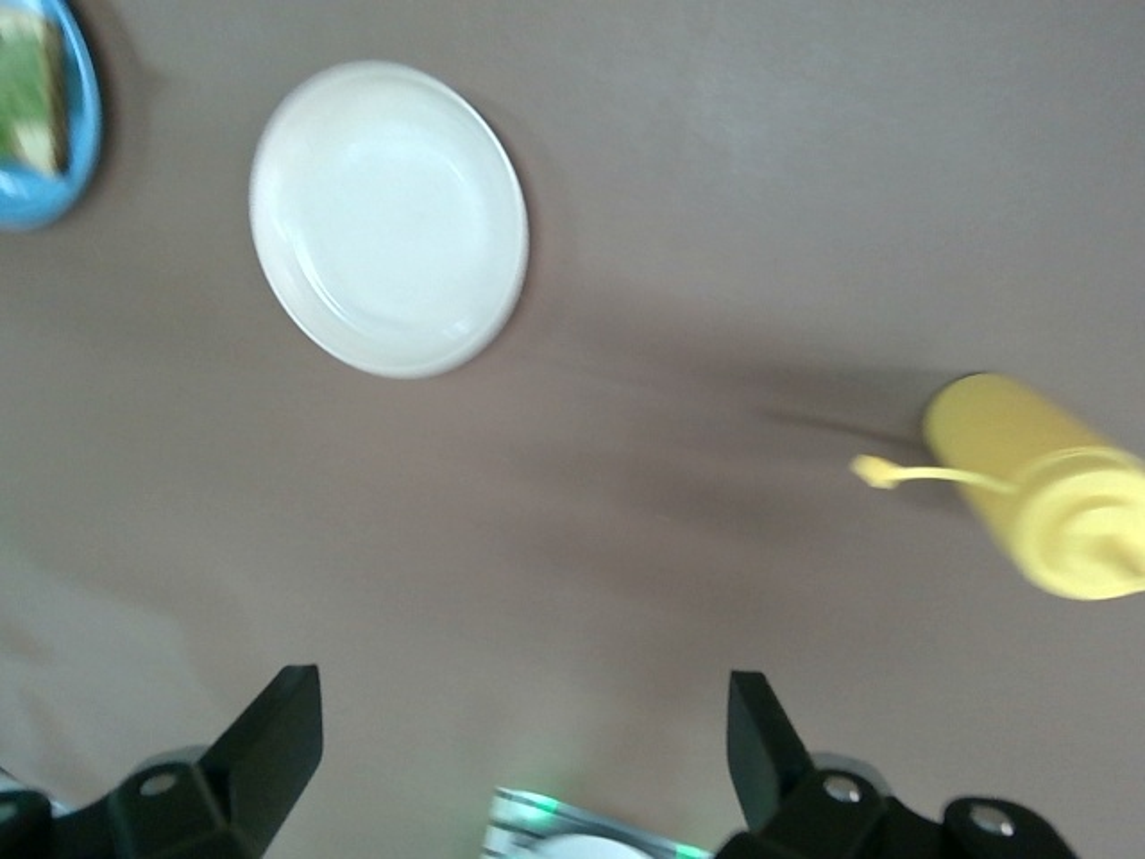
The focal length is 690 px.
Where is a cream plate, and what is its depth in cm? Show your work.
Position in the image: (392, 217)
Edges: (299, 86), (477, 352)
Size in pixels = √((477 − 299)² + (352 − 86)²) = 320 px
True size ≈ 20.6 cm
Depth = focal length × true size ÷ size in pixels = 690 × 20.6 ÷ 320 = 44.4 cm
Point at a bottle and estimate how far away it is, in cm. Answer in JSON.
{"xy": [1045, 493], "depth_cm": 28.8}
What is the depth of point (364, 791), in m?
0.681
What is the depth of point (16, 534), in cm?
67.2
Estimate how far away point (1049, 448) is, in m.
0.309
